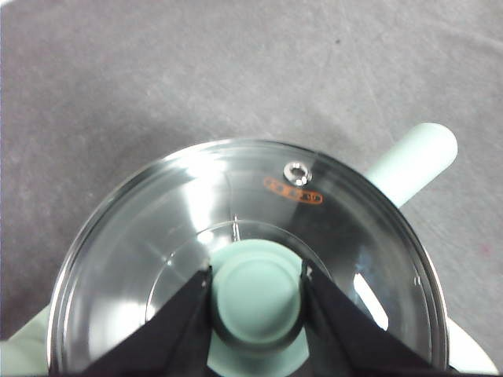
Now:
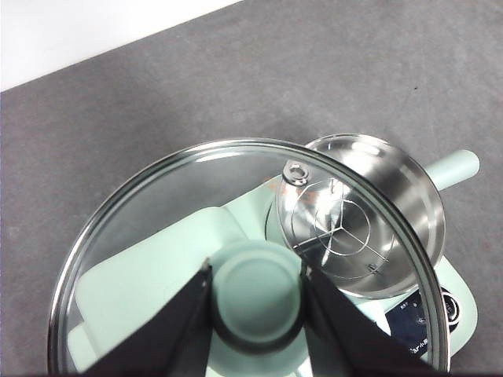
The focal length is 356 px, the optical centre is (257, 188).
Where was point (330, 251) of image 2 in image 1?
hidden
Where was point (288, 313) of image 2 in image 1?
moved
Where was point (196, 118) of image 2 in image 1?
[12, 161]
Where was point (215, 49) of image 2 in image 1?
[34, 46]
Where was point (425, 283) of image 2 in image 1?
moved
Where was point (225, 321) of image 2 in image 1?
moved
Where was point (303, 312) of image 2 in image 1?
on the gripper
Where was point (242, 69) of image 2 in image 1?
[79, 67]
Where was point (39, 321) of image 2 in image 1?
out of view
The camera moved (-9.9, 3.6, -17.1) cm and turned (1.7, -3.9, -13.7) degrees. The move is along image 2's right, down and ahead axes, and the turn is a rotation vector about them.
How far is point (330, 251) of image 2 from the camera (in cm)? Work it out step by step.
Match in image 1: hidden, so can't triangulate
Estimated depth ≈ 37.9 cm
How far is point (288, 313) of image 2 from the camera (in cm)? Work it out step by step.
Match in image 1: it moved, so can't triangulate
Estimated depth ≈ 10.4 cm
